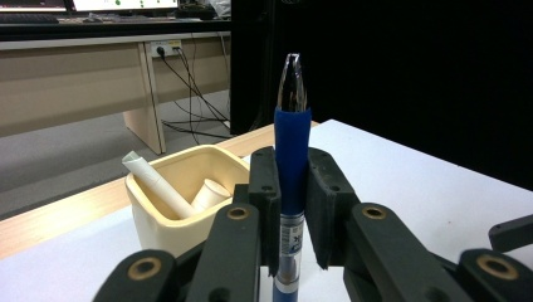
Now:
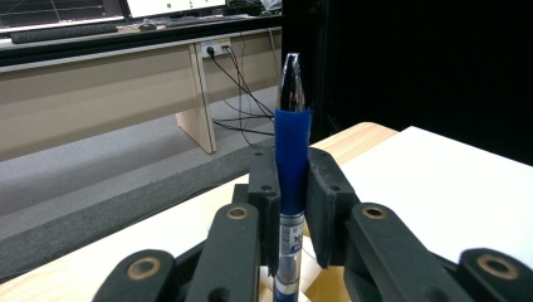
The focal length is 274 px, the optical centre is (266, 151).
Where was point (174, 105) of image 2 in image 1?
[120, 103]
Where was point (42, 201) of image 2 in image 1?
out of view
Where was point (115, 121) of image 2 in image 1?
[53, 117]
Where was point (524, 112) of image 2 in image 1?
[428, 117]
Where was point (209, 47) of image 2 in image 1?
[159, 47]
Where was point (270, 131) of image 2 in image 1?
[222, 134]
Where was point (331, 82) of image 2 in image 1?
[277, 87]
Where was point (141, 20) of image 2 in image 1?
[86, 14]
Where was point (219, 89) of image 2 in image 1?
[169, 90]
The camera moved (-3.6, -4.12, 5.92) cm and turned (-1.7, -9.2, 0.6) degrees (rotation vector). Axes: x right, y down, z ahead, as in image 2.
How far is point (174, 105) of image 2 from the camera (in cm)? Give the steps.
Same point in image 1: (120, 103)
Lens distortion: small
Corrected for the turn = (120, 103) rotated by (1.7, 9.2, -0.6) degrees = (171, 99)
Disparity in y = 99 - 105 = -6 px, too small to triangulate
Depth ≈ 152.5 cm
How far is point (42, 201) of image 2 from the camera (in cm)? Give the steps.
Same point in image 1: out of view, so can't triangulate
Depth ≈ 149.0 cm
